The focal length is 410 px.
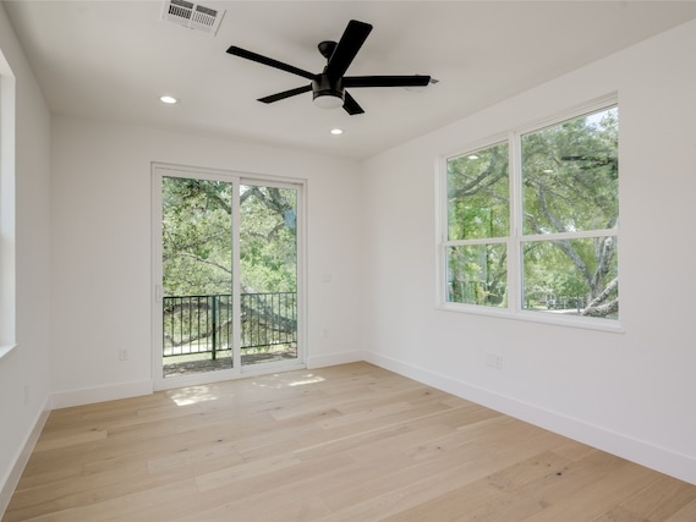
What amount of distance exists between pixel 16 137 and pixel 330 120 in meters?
2.33

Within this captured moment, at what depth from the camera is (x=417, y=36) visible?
7.89 ft

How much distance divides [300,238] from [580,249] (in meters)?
3.00

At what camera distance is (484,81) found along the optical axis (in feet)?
9.87

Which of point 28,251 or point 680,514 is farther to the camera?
point 28,251

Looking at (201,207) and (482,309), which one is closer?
(482,309)

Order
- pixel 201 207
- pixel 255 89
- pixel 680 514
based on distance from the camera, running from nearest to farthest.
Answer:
pixel 680 514, pixel 255 89, pixel 201 207

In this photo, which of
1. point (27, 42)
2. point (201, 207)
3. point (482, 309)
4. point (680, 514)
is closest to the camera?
point (680, 514)

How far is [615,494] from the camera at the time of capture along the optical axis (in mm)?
2198

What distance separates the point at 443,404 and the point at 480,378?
398 millimetres

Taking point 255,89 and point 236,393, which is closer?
point 255,89

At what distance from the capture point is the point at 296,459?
2621 mm

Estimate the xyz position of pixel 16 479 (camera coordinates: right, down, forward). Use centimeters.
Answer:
(-187, 124, 232)

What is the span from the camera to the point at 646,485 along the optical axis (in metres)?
2.28

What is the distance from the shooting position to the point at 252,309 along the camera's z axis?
463 centimetres

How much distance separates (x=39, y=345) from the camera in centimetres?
310

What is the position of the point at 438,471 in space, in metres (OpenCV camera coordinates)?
(0.54, 1.26, 2.45)

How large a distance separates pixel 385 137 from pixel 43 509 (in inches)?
154

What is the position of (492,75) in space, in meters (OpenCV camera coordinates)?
(1.03, -1.33, 2.91)

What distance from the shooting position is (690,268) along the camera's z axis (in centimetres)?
232

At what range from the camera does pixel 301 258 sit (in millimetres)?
4897

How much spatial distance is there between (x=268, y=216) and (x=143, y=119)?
62.2 inches

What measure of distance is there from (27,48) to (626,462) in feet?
14.7
